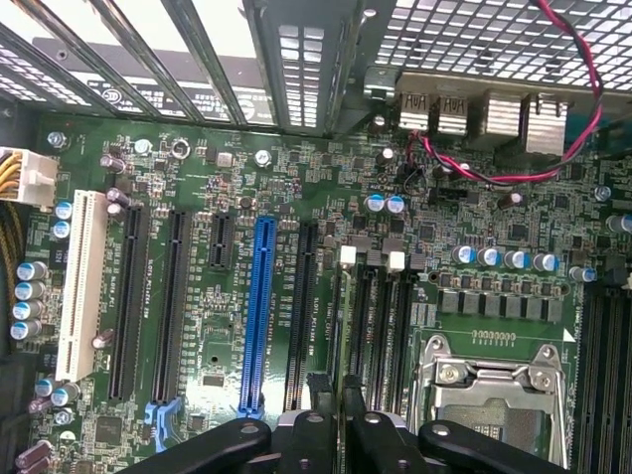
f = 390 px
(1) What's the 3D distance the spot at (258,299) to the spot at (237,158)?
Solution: 6.9 cm
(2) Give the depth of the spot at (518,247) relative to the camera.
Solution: 19.3 cm
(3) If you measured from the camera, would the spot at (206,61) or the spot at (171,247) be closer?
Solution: the spot at (206,61)
